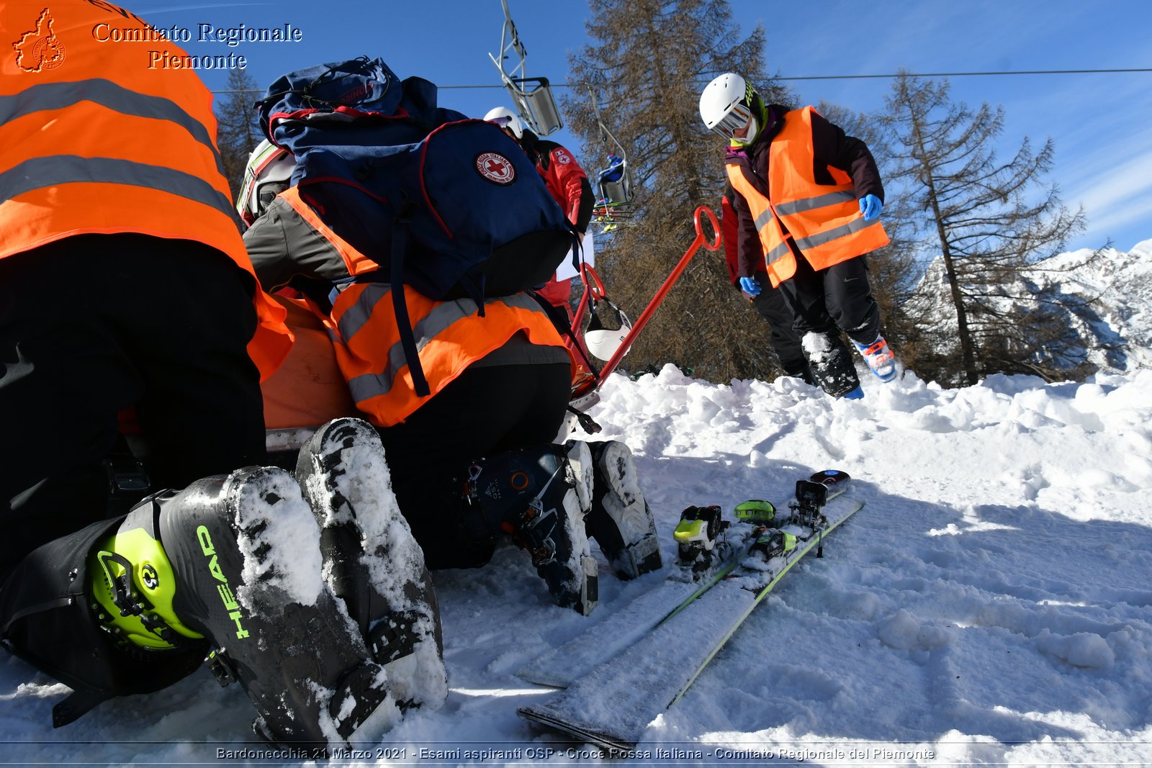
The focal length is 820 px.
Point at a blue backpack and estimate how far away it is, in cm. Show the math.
Pixel: (417, 186)
Endpoints: (276, 80), (541, 283)
Span in the image = sqrt((541 - 276)**2 + (283 - 80)**2) = 334 px
True span ~ 55.8 cm
Distance from the camera = focal length * true span / span in the image = 820 * 55.8 / 334 = 137.0 cm
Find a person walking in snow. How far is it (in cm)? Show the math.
Pixel: (806, 224)
Endpoints: (734, 73), (863, 395)
Span in the image = sqrt((863 - 734)**2 + (395 - 73)**2) = 347 px
True span ~ 145.5 cm
Distance from the camera = focal length * true span / span in the image = 820 * 145.5 / 347 = 343.8 cm
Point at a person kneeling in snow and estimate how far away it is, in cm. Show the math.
Pixel: (464, 412)
Endpoints: (248, 173), (621, 574)
Span in the image = sqrt((621 - 248)**2 + (574 - 173)**2) = 548 px
True span ~ 94.1 cm
Distance from the camera = focal length * true span / span in the image = 820 * 94.1 / 548 = 140.8 cm
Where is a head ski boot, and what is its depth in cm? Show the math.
Pixel: (245, 604)
Endpoints: (136, 507), (387, 725)
Span in the image = sqrt((387 - 136)**2 + (725 - 507)**2) = 332 px
True span ~ 34.9 cm
Distance from the camera = focal length * true span / span in the image = 820 * 34.9 / 332 = 86.2 cm
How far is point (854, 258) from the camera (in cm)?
336.1
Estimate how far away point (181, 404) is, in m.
1.079
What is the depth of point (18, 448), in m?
0.958
